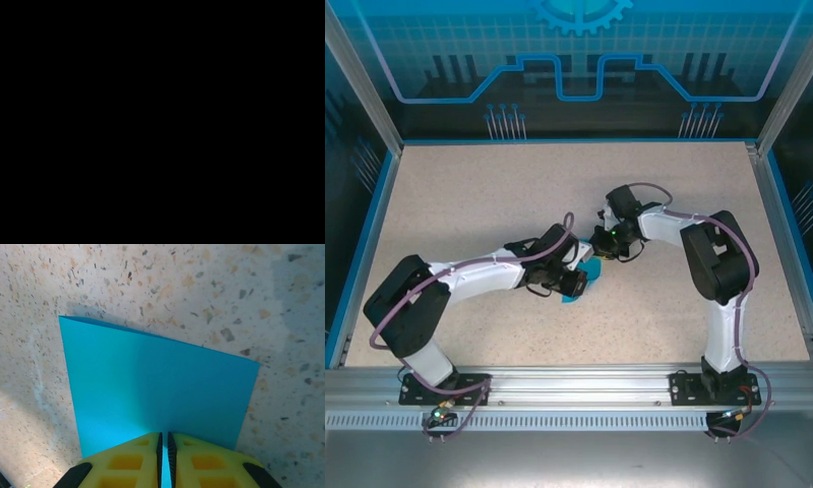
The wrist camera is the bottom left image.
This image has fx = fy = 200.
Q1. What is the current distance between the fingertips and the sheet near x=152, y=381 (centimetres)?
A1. 3.1 cm

